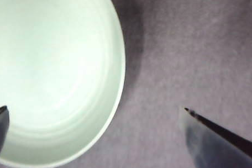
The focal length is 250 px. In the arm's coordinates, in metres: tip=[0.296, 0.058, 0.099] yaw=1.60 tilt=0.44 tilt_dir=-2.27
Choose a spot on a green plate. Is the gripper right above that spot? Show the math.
Green plate: pixel (26, 49)
Where the gripper would land: (132, 87)
Error right in the picture ≈ -0.105 m
Error up in the picture ≈ 0.031 m
Picture right, in the arm's axes = (cos(yaw), sin(yaw)) = (cos(1.60), sin(1.60)) = (-0.029, 1.000)
Picture up, in the arm's axes = (-sin(yaw), cos(yaw)) = (-1.000, -0.029)
Move = error right × picture right + error up × picture up = -0.105 × (-0.029, 1.000) + 0.031 × (-1.000, -0.029) = (-0.028, -0.106) m
New position = tip + move = (0.296, 0.058) + (-0.028, -0.106) = (0.268, -0.048) m
Distance to move = √((-0.028)² + (-0.106)²) = 0.110 m
Lined up (within 0.02 m)? 0.110 ≥ 0.02, so no
